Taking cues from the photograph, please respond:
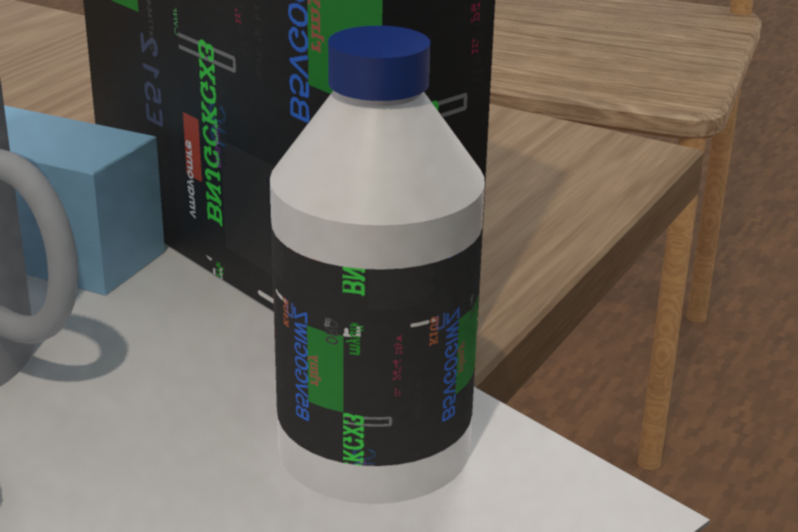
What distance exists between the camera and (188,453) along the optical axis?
0.44 m

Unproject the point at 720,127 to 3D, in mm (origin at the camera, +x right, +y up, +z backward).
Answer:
(341, 147, -1387)

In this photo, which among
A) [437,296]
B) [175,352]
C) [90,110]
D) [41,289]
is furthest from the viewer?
[90,110]

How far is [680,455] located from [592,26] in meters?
0.55

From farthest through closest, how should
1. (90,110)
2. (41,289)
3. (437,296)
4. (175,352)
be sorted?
1. (90,110)
2. (41,289)
3. (175,352)
4. (437,296)

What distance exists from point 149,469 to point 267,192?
12.3 centimetres

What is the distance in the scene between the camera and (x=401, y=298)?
0.39 meters

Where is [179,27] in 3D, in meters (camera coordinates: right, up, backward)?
(-0.087, 0.094, -0.516)

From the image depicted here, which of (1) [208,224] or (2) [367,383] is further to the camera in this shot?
(1) [208,224]

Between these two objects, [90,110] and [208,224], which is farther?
[90,110]

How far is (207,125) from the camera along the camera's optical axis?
0.52 metres

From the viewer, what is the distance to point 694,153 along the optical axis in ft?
2.26

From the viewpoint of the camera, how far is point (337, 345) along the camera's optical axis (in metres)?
0.40

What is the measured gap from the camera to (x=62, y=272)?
439mm

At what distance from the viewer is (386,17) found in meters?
0.42

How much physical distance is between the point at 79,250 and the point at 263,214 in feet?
0.27

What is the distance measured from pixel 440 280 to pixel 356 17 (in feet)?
0.33

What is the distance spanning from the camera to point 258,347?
1.658 ft

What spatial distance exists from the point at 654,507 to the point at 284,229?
0.15 metres

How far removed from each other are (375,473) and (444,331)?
0.175ft

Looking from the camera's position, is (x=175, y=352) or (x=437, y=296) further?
(x=175, y=352)

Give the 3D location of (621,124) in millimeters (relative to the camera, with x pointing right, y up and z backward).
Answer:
(238, 152, -1396)

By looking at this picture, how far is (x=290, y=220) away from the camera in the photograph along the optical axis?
38.7 cm
